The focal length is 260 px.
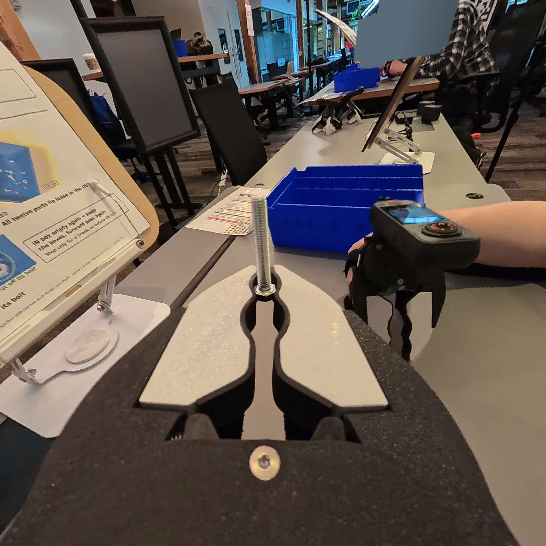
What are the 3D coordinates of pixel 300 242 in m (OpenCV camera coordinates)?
(0.054, -0.061, 0.526)

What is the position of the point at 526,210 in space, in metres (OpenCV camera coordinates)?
(0.348, -0.085, 0.365)

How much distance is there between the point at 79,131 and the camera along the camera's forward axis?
0.325 metres

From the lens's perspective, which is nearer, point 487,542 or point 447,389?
point 487,542

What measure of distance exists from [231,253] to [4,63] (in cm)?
38.7

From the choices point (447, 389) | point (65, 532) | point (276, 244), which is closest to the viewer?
point (65, 532)

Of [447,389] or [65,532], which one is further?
[447,389]

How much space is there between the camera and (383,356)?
0.078 metres

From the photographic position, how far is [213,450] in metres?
0.049

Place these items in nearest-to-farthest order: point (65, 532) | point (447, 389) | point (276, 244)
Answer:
point (65, 532) → point (447, 389) → point (276, 244)

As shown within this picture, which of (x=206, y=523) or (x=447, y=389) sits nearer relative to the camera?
(x=206, y=523)

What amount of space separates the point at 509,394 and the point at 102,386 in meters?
0.377

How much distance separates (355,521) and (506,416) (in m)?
0.326

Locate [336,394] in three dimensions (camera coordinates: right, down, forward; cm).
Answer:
(1.6, 3.2, 6.6)

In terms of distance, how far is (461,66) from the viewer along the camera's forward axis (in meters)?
1.687

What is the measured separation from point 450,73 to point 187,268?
2.035m

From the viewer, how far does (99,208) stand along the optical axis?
1.063ft

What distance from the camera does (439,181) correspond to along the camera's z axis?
0.788m

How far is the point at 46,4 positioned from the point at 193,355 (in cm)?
612.1

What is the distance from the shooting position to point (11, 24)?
193.7 cm

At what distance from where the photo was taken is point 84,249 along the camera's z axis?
0.297 metres

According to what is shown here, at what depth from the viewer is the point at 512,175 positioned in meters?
2.250
